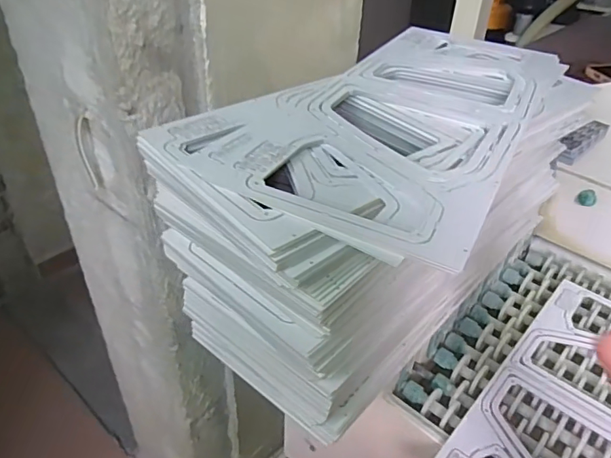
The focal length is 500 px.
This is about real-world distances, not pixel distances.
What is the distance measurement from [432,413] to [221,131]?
1.320ft

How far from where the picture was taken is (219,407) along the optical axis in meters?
1.120

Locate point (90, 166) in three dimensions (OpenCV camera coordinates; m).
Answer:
(-0.319, -0.092, 0.736)

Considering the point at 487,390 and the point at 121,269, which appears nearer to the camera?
the point at 487,390

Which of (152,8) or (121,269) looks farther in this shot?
(121,269)

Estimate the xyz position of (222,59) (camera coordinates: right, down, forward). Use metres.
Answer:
(-0.111, -0.228, 0.670)

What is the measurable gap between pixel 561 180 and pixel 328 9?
1.453ft

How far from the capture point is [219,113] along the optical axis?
408 mm

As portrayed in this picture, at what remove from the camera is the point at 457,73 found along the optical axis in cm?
50.8

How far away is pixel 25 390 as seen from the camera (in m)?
1.852

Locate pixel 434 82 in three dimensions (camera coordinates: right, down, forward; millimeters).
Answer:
(125, -143, 483)

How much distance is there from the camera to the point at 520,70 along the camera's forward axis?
51.1 cm

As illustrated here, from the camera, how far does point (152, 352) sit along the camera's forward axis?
3.326 feet

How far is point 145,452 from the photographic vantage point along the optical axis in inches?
56.04

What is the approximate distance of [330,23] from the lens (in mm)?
808

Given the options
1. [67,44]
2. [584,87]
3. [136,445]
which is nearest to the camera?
[584,87]

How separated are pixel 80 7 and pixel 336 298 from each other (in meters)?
0.489

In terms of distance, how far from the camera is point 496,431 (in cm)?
53.0

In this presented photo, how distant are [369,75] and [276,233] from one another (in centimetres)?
24.9

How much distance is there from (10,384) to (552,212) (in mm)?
1887

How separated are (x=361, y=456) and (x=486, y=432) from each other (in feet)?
0.855

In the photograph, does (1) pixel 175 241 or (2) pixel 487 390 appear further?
(2) pixel 487 390

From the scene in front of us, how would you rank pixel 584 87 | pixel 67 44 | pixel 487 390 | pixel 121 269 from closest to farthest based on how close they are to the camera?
pixel 584 87 < pixel 487 390 < pixel 67 44 < pixel 121 269
